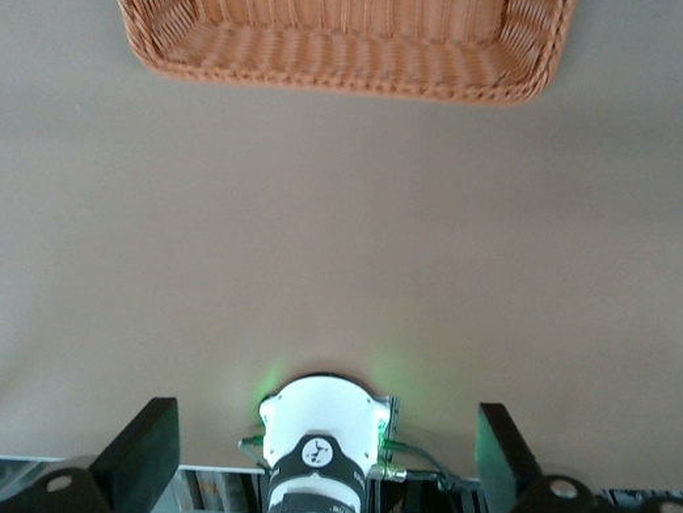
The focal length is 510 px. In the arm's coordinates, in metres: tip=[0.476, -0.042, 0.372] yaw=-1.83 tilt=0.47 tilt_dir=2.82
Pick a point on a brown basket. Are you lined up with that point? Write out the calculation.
Brown basket: pixel (430, 8)
Spot straight below the gripper: (359, 95)
Error right in the image ≈ 0.062 m
Error up in the image ≈ 0.077 m
Image right, in the arm's axes = (cos(yaw), sin(yaw)) = (cos(-1.83), sin(-1.83)) = (-0.256, -0.967)
Image up, in the arm's axes = (-sin(yaw), cos(yaw)) = (0.967, -0.256)
Move = error right × image right + error up × image up = 0.062 × (-0.256, -0.967) + 0.077 × (0.967, -0.256) = (0.059, -0.080) m
New position = tip + move = (0.476, -0.042) + (0.059, -0.080) = (0.535, -0.122) m
Length of the move = √(0.059² + (-0.080)²) = 0.099 m
Lined up (within 0.02 m)? 0.099 ≥ 0.02, so no
